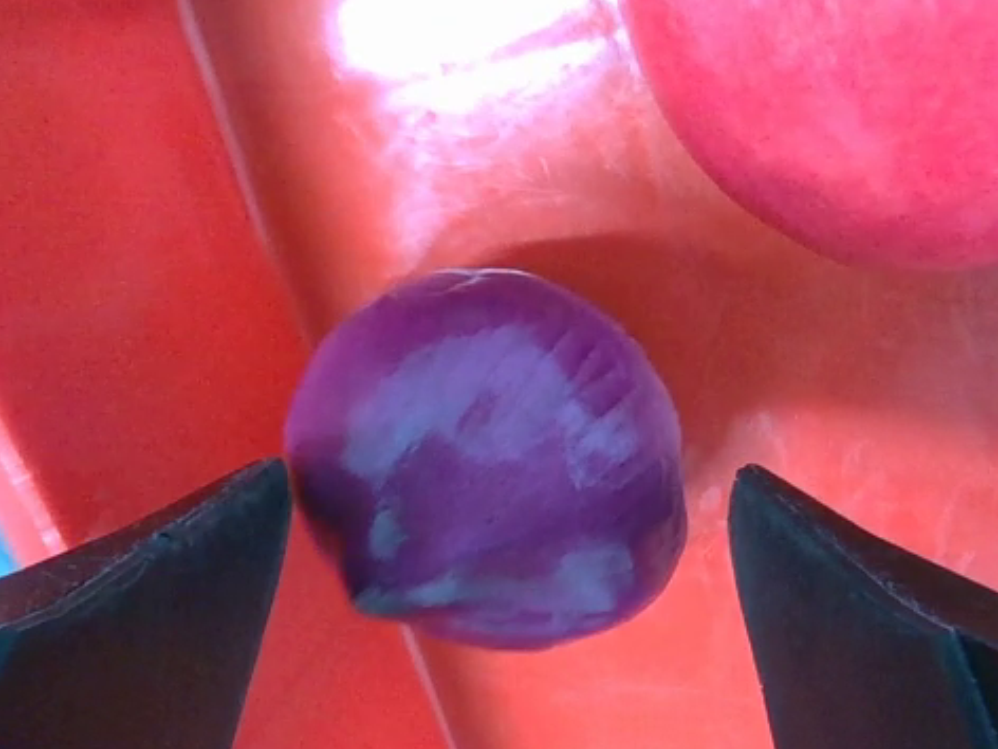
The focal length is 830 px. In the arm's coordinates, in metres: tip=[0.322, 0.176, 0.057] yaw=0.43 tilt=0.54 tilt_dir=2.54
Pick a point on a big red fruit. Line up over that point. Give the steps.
Big red fruit: at (931, 72)
Spot straight below the gripper: (502, 483)
Offset right in the picture ≈ 0.055 m
Offset up in the picture ≈ 0.072 m
Picture right, in the arm's axes = (cos(yaw), sin(yaw)) = (cos(0.43), sin(0.43)) = (0.909, 0.417)
Picture up, in the arm's axes = (-sin(yaw), cos(yaw)) = (-0.417, 0.909)
Move = offset right × picture right + offset up × picture up = 0.055 × (0.909, 0.417) + 0.072 × (-0.417, 0.909) = (0.020, 0.088) m
Target = tip + move = (0.322, 0.176) + (0.020, 0.088) = (0.342, 0.264) m
Distance to move = √(0.020² + 0.088²) = 0.090 m
Lined up before the move (within 0.02 m)? 0.090 ≥ 0.02, so no
